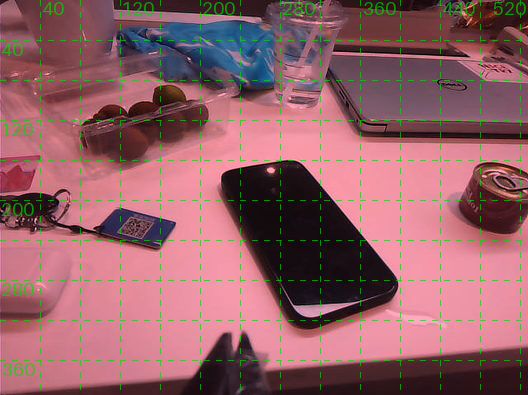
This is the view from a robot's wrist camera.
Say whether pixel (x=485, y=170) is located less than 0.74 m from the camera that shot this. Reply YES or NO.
YES

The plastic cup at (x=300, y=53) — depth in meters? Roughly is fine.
approximately 0.43 m

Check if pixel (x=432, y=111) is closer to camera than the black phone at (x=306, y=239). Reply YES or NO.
NO

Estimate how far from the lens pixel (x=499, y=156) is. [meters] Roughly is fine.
approximately 0.42 m

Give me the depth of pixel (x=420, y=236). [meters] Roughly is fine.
approximately 0.30 m

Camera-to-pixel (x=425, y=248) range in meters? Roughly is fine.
approximately 0.29 m

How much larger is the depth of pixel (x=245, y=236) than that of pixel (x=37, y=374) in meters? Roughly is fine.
approximately 0.09 m

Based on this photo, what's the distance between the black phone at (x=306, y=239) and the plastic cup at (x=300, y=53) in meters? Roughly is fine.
approximately 0.25 m

